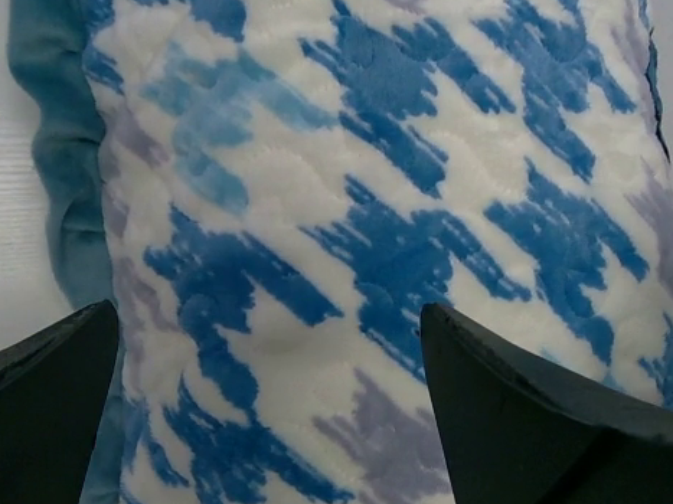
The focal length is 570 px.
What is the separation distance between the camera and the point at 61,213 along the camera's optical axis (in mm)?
312

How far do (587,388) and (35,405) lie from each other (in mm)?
95

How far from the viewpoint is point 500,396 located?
0.097 m

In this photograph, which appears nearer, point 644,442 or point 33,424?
point 644,442

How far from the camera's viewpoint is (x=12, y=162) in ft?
1.016

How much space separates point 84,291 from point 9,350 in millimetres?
230

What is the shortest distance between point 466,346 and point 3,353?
9.0 cm

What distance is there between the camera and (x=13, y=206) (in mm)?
310

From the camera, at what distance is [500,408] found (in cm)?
9.7

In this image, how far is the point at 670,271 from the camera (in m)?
0.265

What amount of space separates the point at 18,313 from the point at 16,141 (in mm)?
99

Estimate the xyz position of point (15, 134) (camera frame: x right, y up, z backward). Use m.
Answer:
(-0.185, 0.068, -0.311)

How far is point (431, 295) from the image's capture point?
22.6 centimetres

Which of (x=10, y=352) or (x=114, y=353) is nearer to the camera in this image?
(x=10, y=352)

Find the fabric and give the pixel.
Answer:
[381,183]

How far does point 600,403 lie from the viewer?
84 millimetres

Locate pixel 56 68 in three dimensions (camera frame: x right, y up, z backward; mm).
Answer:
(-158, 104, -307)

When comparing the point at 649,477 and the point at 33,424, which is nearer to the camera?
the point at 649,477
